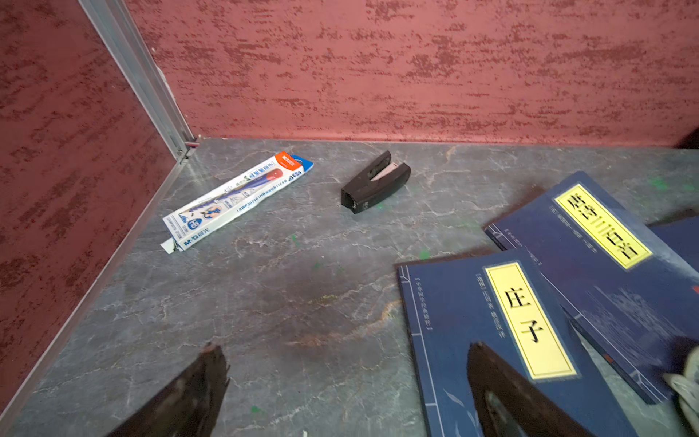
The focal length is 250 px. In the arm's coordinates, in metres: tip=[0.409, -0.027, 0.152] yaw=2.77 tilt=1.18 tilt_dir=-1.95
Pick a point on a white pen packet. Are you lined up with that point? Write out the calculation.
White pen packet: at (238, 198)
Where the gripper would land if lowered vertically: (347, 402)
Error right in the image: about -0.141 m
Error up in the image: about 0.205 m
Image right, in the arm's axes = (cos(yaw), sin(yaw)) = (cos(2.77), sin(2.77)) = (-0.932, 0.363)
Image up, in the arm's axes = (-sin(yaw), cos(yaw)) = (-0.363, -0.932)
Move = error right * image right + error up * image up = -0.141 * (-0.932, 0.363) + 0.205 * (-0.363, -0.932) = (0.057, -0.242) m
Goal = tip + move = (0.409, -0.027) + (0.057, -0.242) = (0.466, -0.269) m
Distance to move = sqrt(0.057^2 + (-0.242)^2) = 0.249 m
Lined up (within 0.02 m)? 0.249 >= 0.02, so no
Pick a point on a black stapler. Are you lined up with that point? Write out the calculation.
Black stapler: at (374, 181)
Where the gripper would land if lowered vertically: (347, 402)
Error right in the image: about 0.038 m
Error up in the image: about 0.220 m
Image right, in the arm's axes = (cos(yaw), sin(yaw)) = (cos(2.77), sin(2.77)) = (-0.932, 0.363)
Image up, in the arm's axes = (-sin(yaw), cos(yaw)) = (-0.363, -0.932)
Move = error right * image right + error up * image up = 0.038 * (-0.932, 0.363) + 0.220 * (-0.363, -0.932) = (-0.115, -0.191) m
Goal = tip + move = (0.409, -0.027) + (-0.115, -0.191) = (0.294, -0.218) m
Distance to move = sqrt((-0.115)^2 + (-0.191)^2) = 0.223 m
Lined up (within 0.02 m)? 0.223 >= 0.02, so no
